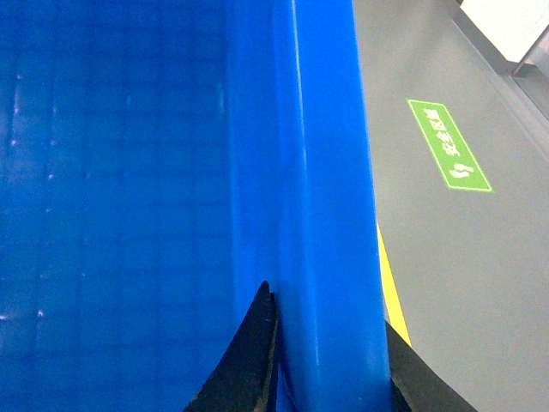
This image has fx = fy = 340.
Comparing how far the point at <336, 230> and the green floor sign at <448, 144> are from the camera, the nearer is the point at <336, 230>.
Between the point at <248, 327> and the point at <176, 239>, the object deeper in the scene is the point at <176, 239>.
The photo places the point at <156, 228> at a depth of 21.1 cm.
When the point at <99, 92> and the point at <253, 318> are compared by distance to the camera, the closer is the point at <253, 318>.
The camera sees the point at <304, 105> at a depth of 7.0 cm.
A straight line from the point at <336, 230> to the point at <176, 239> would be 16.4 cm long.
